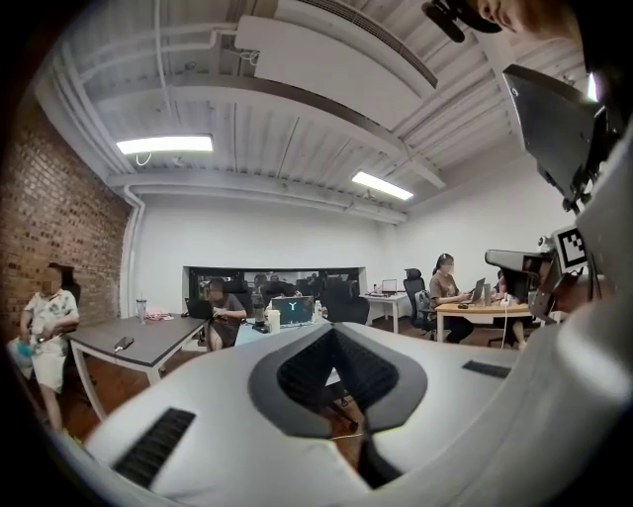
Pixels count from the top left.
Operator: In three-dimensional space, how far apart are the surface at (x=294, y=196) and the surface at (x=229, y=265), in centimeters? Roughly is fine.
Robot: roughly 142 cm
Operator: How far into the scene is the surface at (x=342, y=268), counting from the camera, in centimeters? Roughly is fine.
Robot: roughly 303 cm
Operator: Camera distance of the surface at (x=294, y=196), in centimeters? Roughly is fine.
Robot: roughly 204 cm
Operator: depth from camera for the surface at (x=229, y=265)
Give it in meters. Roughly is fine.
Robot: roughly 2.06 m
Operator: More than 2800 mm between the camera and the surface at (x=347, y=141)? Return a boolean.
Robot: false
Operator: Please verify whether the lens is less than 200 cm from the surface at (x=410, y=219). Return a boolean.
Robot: false
